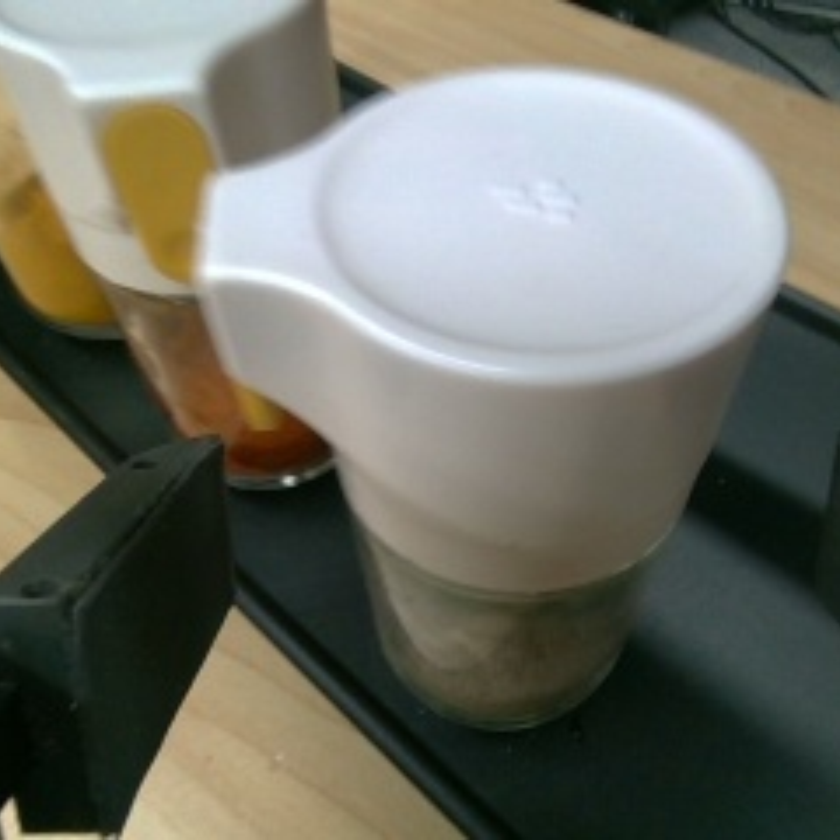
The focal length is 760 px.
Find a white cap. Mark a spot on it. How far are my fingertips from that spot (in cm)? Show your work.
Where the fingertips would meet: at (514, 464), depth ~ 11.2 cm
White cap: at (488, 271), depth ~ 8.7 cm
Ahead = object depth - fingertip depth = 8.7 - 11.2 = -2.5 cm
Right of the fingertips ~ -0.5 cm
Down from the fingertips ~ -2.4 cm
Straight-line distance = sqrt(ahead**2 + right**2 + down**2) = sqrt((-2.5)**2 + (-0.5)**2 + (-2.4)**2) = 3.5 cm
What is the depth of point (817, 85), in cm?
149.2
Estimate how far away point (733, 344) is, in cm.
8.5
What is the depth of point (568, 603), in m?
0.122
